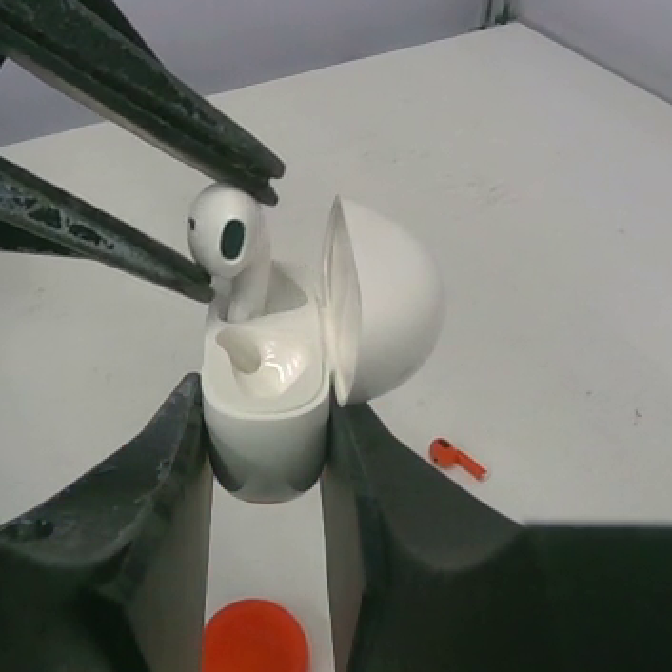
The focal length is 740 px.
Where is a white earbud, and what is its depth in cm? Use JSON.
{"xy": [229, 240], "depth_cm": 11.7}
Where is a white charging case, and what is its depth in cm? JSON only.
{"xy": [353, 328], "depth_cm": 11.2}
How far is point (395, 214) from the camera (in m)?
0.566
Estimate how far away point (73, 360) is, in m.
0.467
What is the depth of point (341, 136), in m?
0.658
